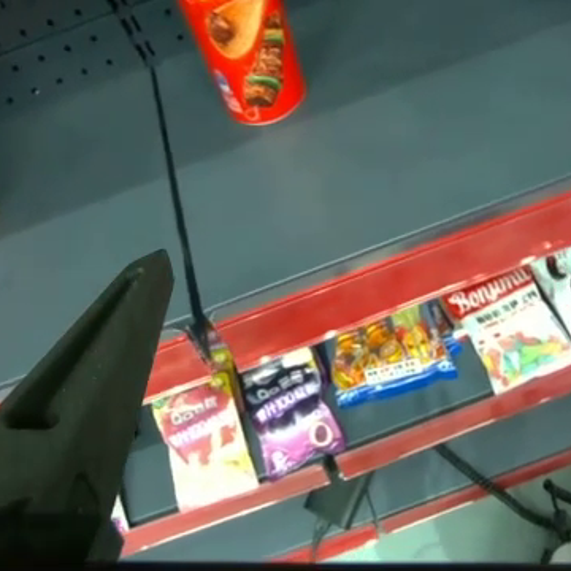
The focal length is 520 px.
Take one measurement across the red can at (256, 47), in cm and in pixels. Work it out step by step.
Actual size ≈ 6.2 cm
Opposite edges: (210, 68), (290, 33)
Size in the image = √((290 − 210)² + (68 − 33)²) = 87 px
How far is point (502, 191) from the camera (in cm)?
32.7
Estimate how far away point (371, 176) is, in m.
0.355
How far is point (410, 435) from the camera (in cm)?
67.8
